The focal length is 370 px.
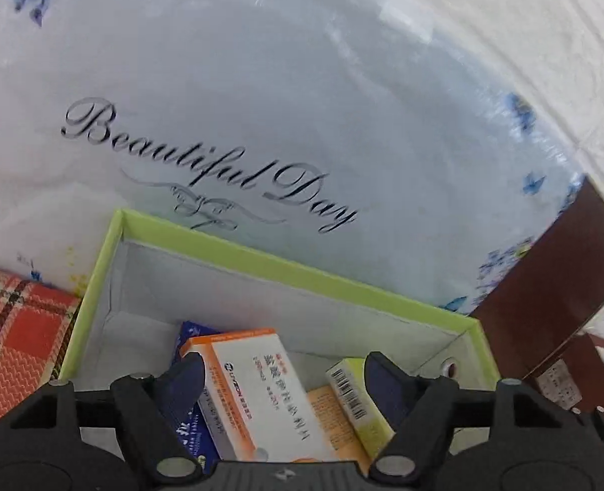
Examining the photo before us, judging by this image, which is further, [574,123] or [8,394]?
[574,123]

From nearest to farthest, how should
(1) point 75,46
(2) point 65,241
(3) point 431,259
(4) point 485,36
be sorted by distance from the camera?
(1) point 75,46
(4) point 485,36
(2) point 65,241
(3) point 431,259

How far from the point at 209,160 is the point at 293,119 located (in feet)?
0.160

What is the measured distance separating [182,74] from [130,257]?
0.108 meters

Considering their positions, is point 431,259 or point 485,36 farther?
point 431,259

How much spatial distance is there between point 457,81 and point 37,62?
0.711ft

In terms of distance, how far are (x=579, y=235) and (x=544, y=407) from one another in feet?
0.865

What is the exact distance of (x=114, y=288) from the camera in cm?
20.8

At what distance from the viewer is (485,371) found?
0.838ft

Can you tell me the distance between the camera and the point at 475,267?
26.4 centimetres

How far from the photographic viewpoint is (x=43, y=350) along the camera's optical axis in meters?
0.188

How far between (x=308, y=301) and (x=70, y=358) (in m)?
0.153

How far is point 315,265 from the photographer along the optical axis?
0.794 ft

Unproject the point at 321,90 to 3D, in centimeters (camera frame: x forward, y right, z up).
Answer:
(17.2, 1.0, 7.6)

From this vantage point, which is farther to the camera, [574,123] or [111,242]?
[574,123]

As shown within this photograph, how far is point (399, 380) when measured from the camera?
11.2 centimetres

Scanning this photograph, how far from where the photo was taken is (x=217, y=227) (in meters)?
0.218

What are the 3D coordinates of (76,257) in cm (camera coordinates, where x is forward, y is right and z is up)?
(22.0, -15.2, -0.6)

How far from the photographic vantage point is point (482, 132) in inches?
7.62

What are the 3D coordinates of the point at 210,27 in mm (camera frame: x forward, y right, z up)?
(145, -40, 100)

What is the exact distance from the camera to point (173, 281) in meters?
0.217

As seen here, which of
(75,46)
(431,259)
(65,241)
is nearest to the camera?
(75,46)

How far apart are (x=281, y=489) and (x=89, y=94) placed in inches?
7.30
